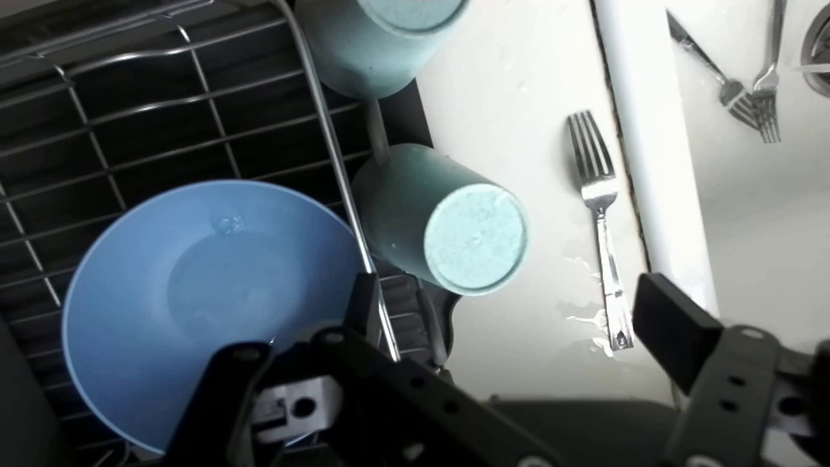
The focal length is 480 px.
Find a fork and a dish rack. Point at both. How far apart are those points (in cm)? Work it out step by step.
Fork: at (594, 166), depth ≈ 35.5 cm
Dish rack: at (171, 98), depth ≈ 32.8 cm
Offset in the image plane ≈ 30.5 cm
Depth offset = 35.5 - 32.8 = 2.7 cm
Total distance = √(offset in the image plane² + depth offset²) = √(30.5² + 2.7²) = 30.6 cm
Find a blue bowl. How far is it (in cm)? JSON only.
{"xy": [223, 266], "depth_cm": 32.5}
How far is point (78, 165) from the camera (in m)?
0.342
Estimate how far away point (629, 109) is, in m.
0.349
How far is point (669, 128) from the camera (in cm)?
34.9
